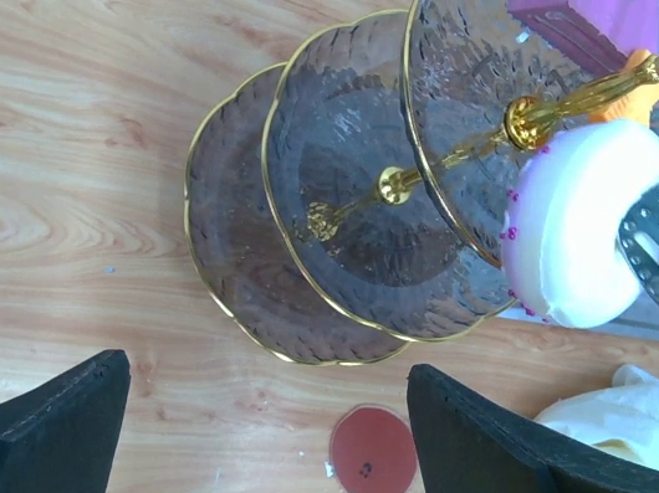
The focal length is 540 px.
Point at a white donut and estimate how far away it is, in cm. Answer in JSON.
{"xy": [602, 162], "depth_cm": 16.1}
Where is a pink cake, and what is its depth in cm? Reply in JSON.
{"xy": [594, 30], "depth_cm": 20.5}
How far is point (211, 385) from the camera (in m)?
0.41
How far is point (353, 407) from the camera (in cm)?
44.7
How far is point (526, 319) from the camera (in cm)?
51.3
